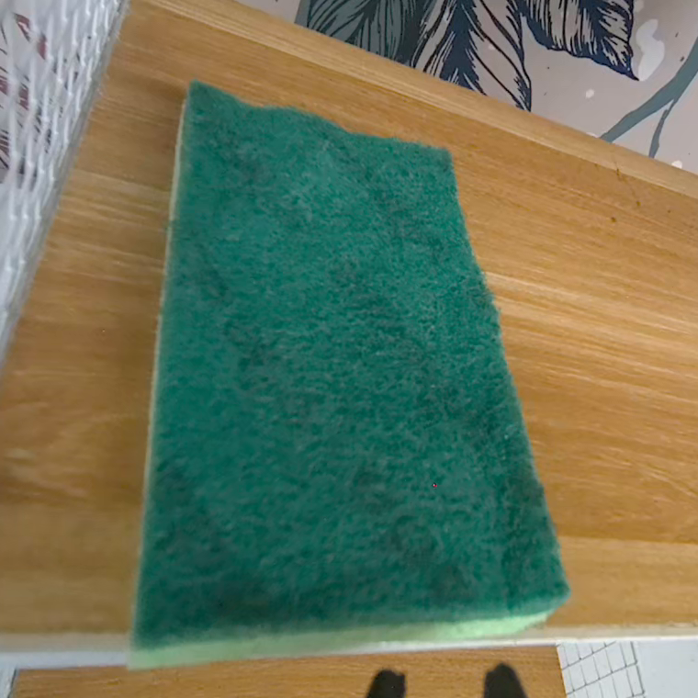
Q: What does the dark green sponge measure across? I need it in mm.
A: 68mm.
